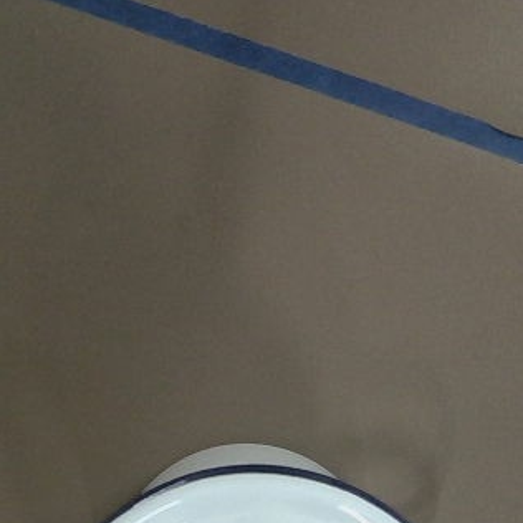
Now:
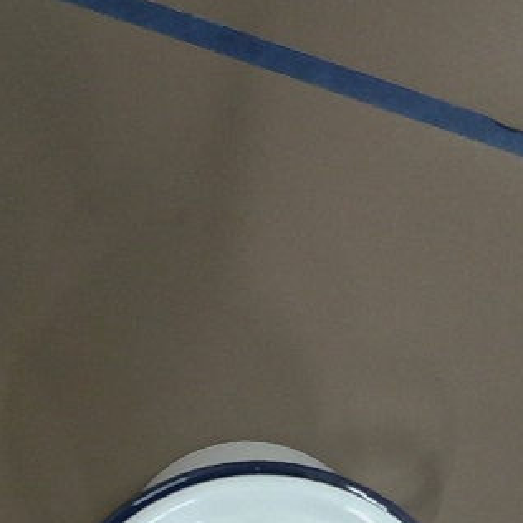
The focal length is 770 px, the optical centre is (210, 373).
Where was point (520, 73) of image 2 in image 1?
[518, 79]
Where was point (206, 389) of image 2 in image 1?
[205, 392]
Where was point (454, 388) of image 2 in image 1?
[452, 391]
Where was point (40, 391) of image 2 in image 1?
[40, 393]
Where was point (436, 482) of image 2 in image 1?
[433, 485]
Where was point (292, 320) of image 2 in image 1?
[291, 323]
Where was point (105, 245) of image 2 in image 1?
[105, 248]
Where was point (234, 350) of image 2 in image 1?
[233, 353]
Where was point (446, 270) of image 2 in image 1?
[444, 275]
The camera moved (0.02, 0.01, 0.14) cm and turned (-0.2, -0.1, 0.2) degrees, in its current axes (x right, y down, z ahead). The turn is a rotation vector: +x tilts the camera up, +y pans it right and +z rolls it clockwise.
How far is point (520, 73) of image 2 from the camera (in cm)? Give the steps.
Match in image 1: (518, 79)
Lens distortion: small
With the camera's turn undone = (518, 79) rotated by (0.2, 0.1, -0.2) degrees = (519, 75)
Disparity in y = 75 - 73 = 2 px, too small to triangulate
Depth ≈ 27.5 cm
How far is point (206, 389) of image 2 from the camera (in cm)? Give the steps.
Match in image 1: (205, 392)
Lens distortion: small
With the camera's turn undone = (205, 392) rotated by (0.2, 0.1, -0.2) degrees = (206, 389)
Disparity in x = 206 - 206 = 0 px, too small to triangulate
Depth ≈ 28.1 cm
